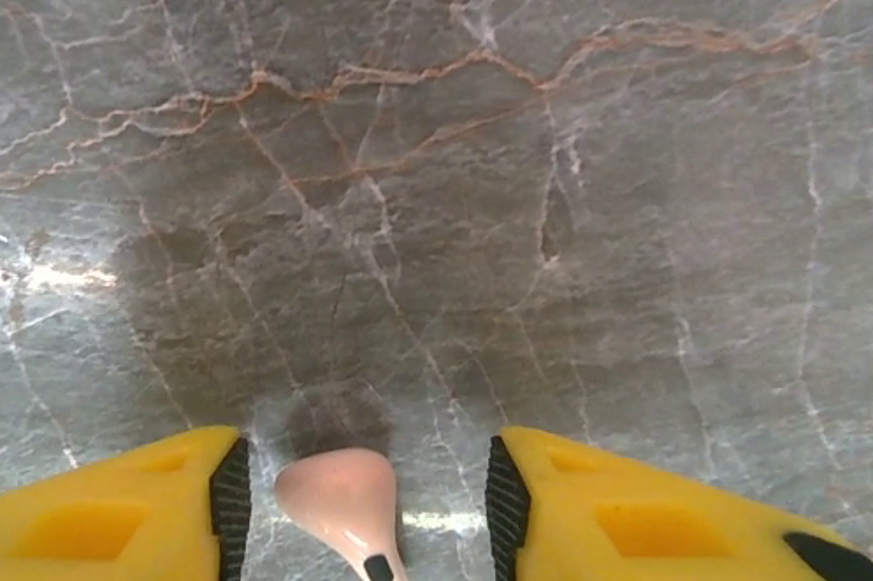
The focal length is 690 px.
the pale pink earbud left/right from fingers (inches; positive means right): -0.2
